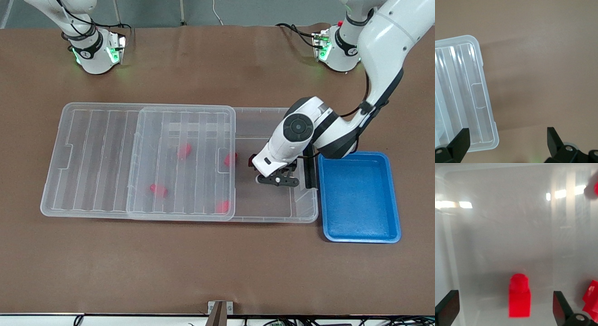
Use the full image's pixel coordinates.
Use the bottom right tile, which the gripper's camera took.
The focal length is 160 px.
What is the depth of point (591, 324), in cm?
10.1
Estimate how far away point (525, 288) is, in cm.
22.6
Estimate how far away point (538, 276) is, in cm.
25.1
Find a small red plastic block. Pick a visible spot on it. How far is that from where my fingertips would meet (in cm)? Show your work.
Where the fingertips would meet: at (506, 300), depth ~ 16.4 cm
Small red plastic block: at (519, 295), depth ~ 22.1 cm
Forward = object depth - fingertip depth = 22.1 - 16.4 = 5.7 cm
Right of the fingertips ~ 1.5 cm
Down from the fingertips ~ 1.5 cm
Distance = sqrt(forward**2 + right**2 + down**2) = sqrt(5.7**2 + 1.5**2 + 1.5**2) = 6.1 cm
